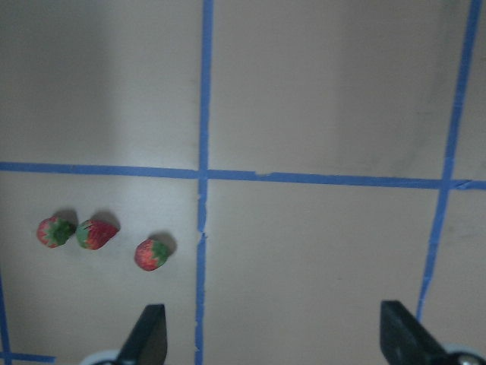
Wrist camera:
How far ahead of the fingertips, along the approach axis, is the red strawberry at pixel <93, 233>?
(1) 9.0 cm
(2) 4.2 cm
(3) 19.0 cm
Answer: (3) 19.0 cm
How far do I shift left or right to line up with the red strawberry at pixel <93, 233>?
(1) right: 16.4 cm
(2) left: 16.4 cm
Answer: (2) left: 16.4 cm
